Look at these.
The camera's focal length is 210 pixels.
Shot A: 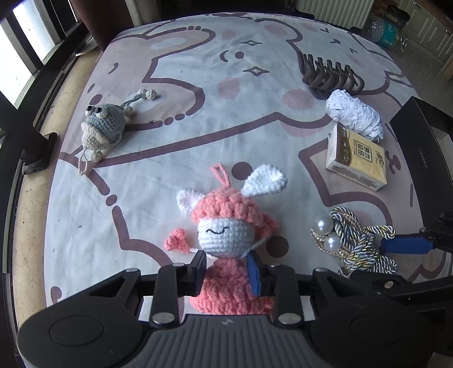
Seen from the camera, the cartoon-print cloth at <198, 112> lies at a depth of 9.9 inches.
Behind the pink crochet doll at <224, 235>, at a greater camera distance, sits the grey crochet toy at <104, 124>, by 2.5 inches.
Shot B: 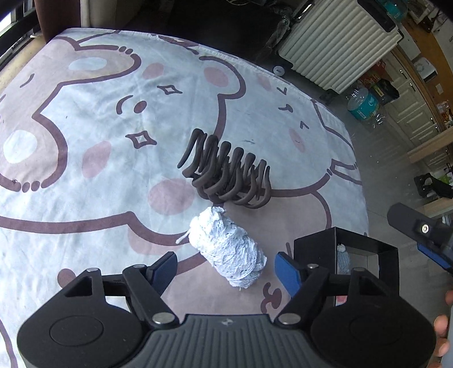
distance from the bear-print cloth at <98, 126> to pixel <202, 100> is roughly 5.9 inches
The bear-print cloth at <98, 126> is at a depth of 8.5 inches.
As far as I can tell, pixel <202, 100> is 11.7 inches from the camera.
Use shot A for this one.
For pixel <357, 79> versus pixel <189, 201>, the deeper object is pixel <357, 79>.
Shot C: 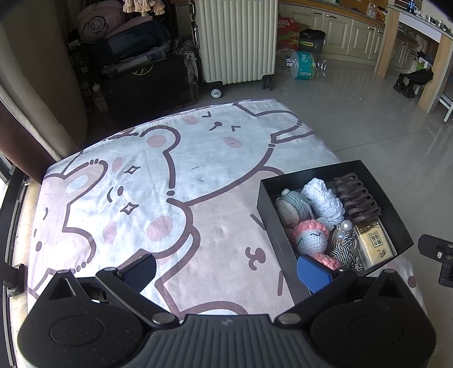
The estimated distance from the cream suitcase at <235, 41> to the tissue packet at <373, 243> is 34.7 inches.
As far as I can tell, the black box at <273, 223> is 11.1 inches from the camera.
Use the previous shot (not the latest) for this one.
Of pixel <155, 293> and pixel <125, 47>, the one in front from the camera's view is pixel <155, 293>.
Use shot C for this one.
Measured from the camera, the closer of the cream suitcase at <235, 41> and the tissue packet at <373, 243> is the tissue packet.
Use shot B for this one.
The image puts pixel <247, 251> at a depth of 7.2 inches.
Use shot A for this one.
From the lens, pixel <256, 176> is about 6.4 inches away.
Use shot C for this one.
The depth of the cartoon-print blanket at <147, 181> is 15.7 inches.
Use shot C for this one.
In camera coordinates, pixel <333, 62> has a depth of 54.7 inches.
